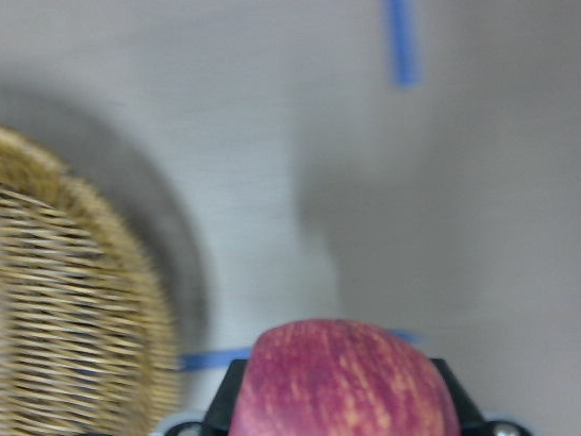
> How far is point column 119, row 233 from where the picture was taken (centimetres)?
23.6 cm.
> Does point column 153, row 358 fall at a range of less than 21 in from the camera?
Yes.
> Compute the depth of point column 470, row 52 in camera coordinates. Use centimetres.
21.6 cm.
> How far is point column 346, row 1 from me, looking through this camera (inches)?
8.5 in.
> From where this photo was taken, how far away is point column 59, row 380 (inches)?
10.7 in.
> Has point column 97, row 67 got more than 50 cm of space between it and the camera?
No.
